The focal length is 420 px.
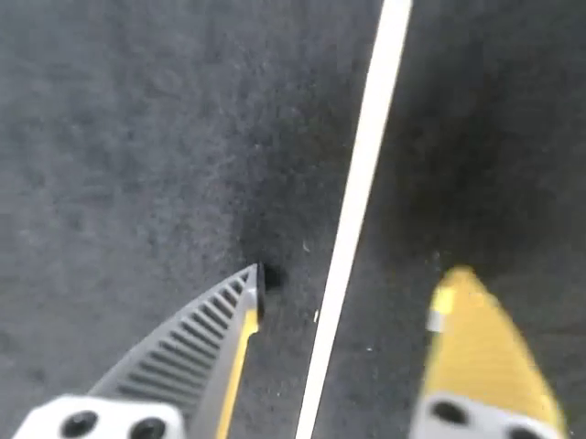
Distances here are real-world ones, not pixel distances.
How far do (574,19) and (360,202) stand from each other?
58 millimetres

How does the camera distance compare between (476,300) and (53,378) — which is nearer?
(476,300)

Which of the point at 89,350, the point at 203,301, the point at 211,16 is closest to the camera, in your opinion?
the point at 211,16

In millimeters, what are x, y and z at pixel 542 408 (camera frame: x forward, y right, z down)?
(74, 46, 34)

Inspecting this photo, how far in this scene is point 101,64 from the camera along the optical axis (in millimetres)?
88

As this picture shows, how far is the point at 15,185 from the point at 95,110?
0.03 m

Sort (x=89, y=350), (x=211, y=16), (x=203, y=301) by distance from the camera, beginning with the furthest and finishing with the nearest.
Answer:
(x=89, y=350) > (x=203, y=301) > (x=211, y=16)

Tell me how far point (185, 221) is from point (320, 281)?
4.2cm

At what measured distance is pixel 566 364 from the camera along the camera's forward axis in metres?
0.14

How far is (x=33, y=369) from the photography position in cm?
14.1

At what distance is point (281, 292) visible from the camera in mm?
122

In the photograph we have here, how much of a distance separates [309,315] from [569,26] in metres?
0.10

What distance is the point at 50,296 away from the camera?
12.2 cm

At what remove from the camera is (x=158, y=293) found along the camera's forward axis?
0.12m

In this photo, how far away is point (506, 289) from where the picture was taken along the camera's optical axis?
12.2 centimetres

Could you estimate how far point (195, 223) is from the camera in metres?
0.11

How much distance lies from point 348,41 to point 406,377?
11.2 cm

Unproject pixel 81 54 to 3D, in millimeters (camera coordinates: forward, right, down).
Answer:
(87, -42, -33)

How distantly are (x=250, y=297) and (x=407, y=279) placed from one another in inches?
1.82

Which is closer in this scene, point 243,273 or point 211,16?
point 211,16

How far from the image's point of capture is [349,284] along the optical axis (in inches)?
4.76

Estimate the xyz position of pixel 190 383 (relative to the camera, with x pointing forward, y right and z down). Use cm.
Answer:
(8.3, -1.8, 3.4)
